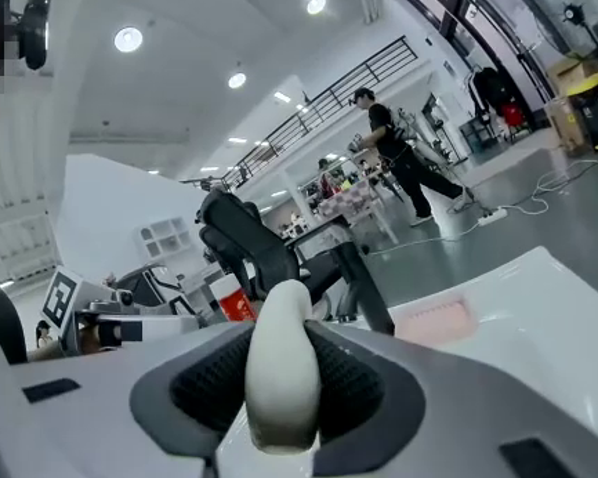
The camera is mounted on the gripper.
The distance between the camera and the spot at (x=252, y=82) comes out to 5.00 m.
The pink soap dish located at (x=435, y=319) and the spot at (x=113, y=101) are 6.51 m apart.
The distance of the spot at (x=252, y=82) from the spot at (x=152, y=189) is about 4.24 m.
